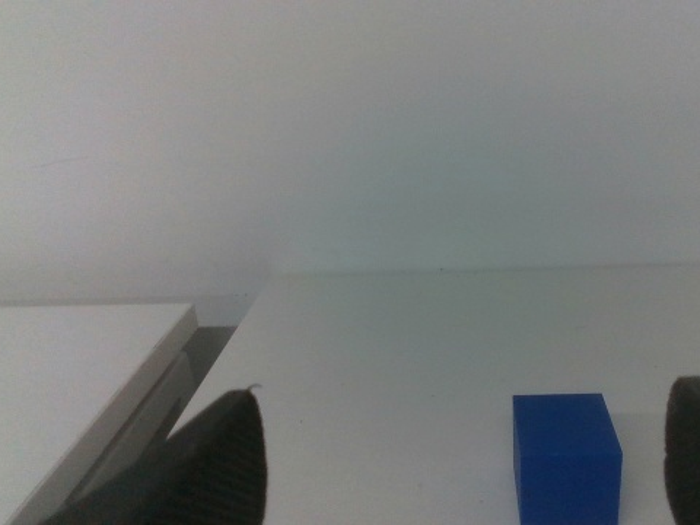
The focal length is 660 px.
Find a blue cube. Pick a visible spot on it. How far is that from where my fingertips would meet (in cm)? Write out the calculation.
Where the fingertips would meet: at (464, 434), depth ≈ 11.9 cm
Blue cube: at (568, 449), depth ≈ 31.8 cm
Forward = object depth - fingertip depth = 31.8 - 11.9 = 19.9 cm
Right of the fingertips ≈ 5.6 cm
Down from the fingertips ≈ 5.9 cm
Total distance = √(forward² + right² + down²) = √(19.9² + 5.6² + 5.9²) = 21.5 cm
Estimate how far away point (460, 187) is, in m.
0.613
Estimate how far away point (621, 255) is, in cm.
63.3
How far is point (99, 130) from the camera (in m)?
0.605
